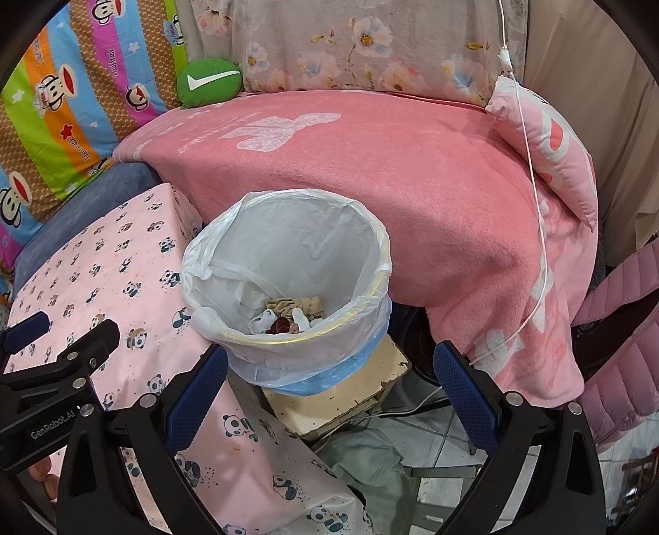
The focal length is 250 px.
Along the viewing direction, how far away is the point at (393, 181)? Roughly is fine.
About 34 cm.
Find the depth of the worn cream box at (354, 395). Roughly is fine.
Roughly 42 cm from the viewpoint.
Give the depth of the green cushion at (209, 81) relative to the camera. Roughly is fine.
88 cm from the camera.
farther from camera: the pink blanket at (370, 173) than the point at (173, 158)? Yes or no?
no
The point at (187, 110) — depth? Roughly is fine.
Its depth is about 90 cm.
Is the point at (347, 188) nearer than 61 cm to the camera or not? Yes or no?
yes
